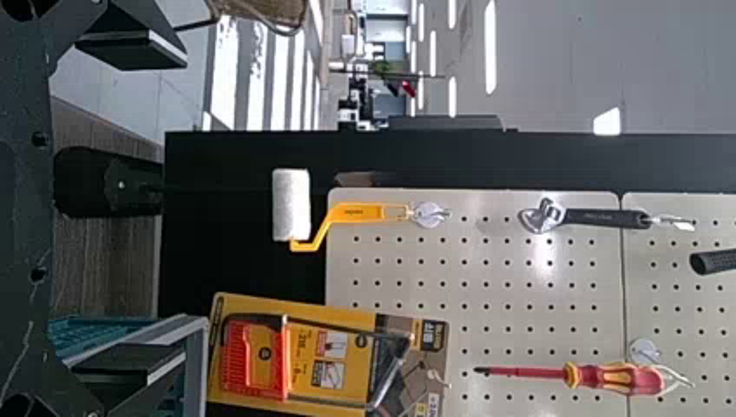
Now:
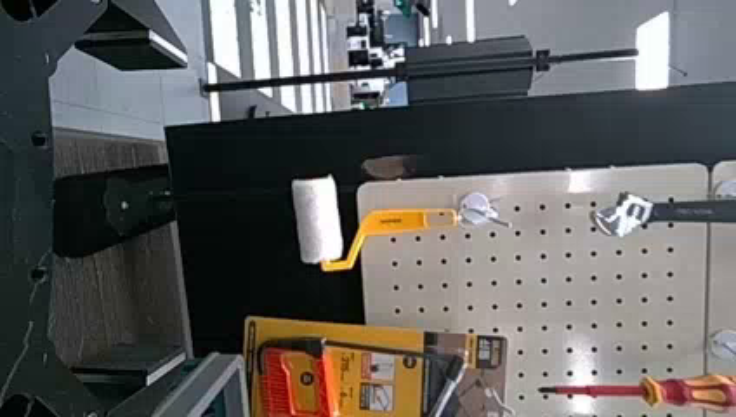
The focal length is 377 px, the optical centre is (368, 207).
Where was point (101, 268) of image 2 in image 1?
[90, 233]
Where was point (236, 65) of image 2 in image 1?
[231, 118]
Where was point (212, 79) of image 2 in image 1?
[206, 126]
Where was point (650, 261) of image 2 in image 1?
[576, 272]
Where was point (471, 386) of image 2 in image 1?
[415, 367]
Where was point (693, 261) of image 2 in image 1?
[611, 274]
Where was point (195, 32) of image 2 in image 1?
[197, 86]
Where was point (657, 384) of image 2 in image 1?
[575, 368]
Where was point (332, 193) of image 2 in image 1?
[306, 183]
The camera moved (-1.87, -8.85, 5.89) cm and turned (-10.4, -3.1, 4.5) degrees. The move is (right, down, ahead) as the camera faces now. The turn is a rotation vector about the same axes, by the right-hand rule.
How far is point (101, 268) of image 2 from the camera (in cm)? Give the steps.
In image 1: (90, 233)
Lens distortion: small
Corrected for the turn = (90, 233) rotated by (10.4, 3.1, -4.5) degrees = (121, 185)
Shift in y = 185 - 268 = -83 px
Pixels from centre = 185 - 207 = -22 px
Depth = (focal length * move down - pixels from centre * move ahead) / shift = (377 * (-8.85) - (-22) * 5.89) / (-83) = (-3336.45 - (-129.58)) / (-83) = -3206.87 / (-83) = 38.6 cm
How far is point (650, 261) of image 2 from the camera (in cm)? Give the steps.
In image 1: (576, 272)
Lens distortion: small
Corrected for the turn = (576, 272) rotated by (10.4, 3.1, -4.5) degrees = (603, 186)
Shift in y = 186 - 261 = -75 px
Pixels from centre = 186 - 207 = -21 px
Depth = (focal length * move down - pixels from centre * move ahead) / shift = (377 * (-8.85) - (-21) * 5.89) / (-75) = (-3336.45 - (-123.69)) / (-75) = -3212.76 / (-75) = 42.8 cm
